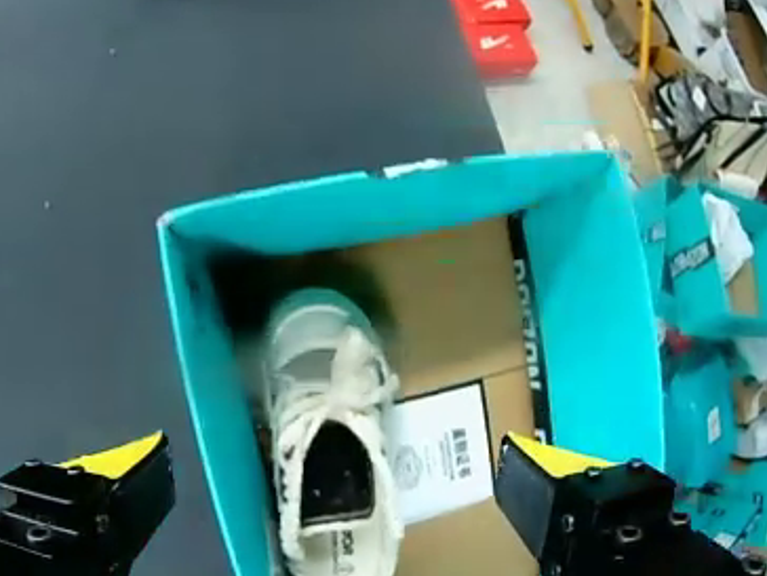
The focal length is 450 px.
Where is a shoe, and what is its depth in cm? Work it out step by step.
Position in the image: (306, 370)
Edge pixels: (269, 462), (387, 449)
Size in pixels = sqrt((387 - 269)^2 + (462 - 449)^2) = 119 px
Physical size ≈ 7.6 cm
Depth = focal length * physical size / size in pixels = 450 * 7.6 / 119 = 28.7 cm
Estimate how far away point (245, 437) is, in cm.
29.9
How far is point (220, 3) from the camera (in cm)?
38.7
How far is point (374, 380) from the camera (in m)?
0.29
